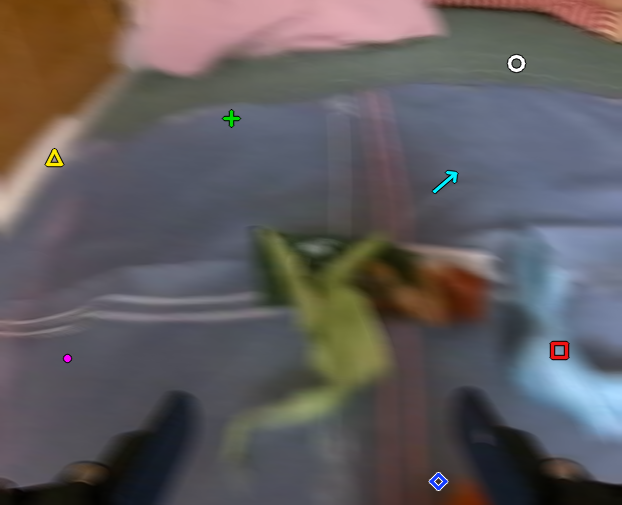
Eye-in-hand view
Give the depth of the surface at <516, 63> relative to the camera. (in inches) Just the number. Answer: 16.4
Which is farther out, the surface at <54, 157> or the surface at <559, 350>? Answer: surface at <54, 157>
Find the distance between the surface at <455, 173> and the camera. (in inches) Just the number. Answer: 11.2
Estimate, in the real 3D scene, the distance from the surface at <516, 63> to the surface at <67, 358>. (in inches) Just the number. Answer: 24.0
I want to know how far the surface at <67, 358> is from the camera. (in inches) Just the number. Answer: 9.6
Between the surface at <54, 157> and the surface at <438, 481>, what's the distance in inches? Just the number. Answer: 27.0
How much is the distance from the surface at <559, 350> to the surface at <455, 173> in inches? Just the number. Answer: 6.7
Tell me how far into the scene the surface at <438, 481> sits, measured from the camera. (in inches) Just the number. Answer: 6.0
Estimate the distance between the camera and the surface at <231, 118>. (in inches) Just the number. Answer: 16.5
